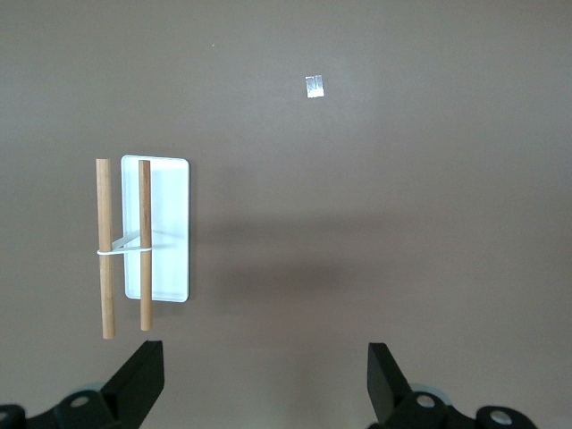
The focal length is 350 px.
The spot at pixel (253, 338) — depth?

About 604mm.

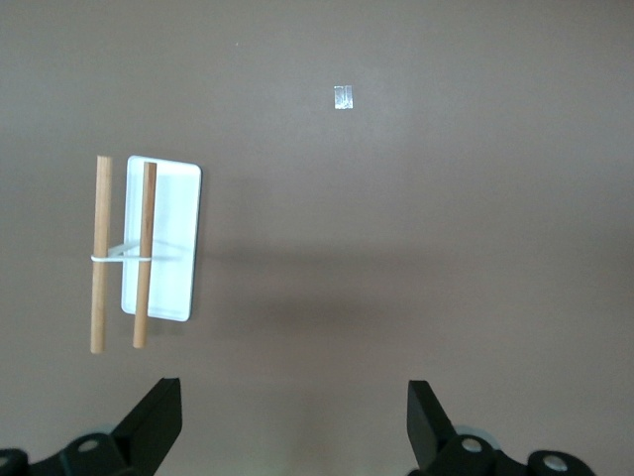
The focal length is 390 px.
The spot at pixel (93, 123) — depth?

About 550mm.

